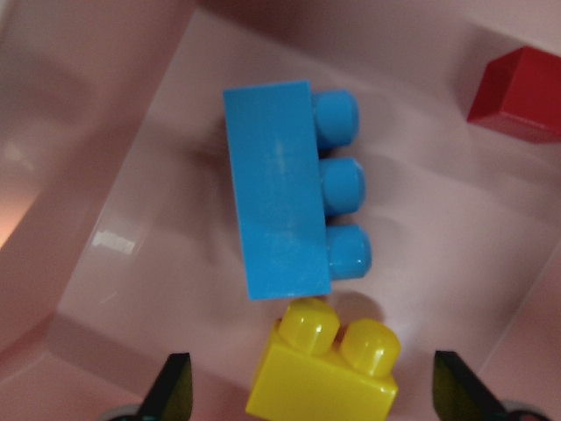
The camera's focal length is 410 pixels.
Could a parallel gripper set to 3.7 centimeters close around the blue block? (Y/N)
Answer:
N
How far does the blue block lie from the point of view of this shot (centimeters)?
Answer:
19.2 centimeters
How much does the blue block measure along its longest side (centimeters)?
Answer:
10.0 centimeters
